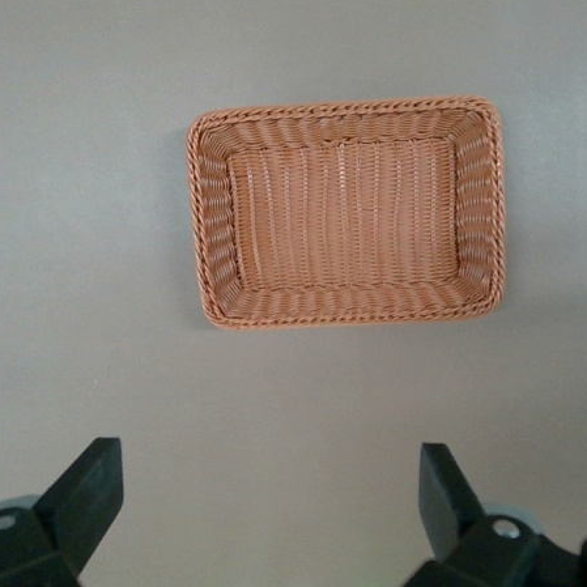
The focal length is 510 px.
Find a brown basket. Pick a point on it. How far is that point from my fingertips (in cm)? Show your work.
Where the fingertips would meet: at (271, 470), depth ≈ 16.4 cm
Brown basket: at (341, 213), depth ≈ 61.9 cm
Ahead = object depth - fingertip depth = 61.9 - 16.4 = 45.5 cm
Right of the fingertips ≈ 5.7 cm
Down from the fingertips ≈ -14.2 cm
Distance = √(ahead² + right² + down²) = √(45.5² + 5.7² + (-14.2)²) = 48.0 cm
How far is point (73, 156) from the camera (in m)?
0.622
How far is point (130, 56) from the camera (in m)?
0.605
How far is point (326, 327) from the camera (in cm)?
64.4
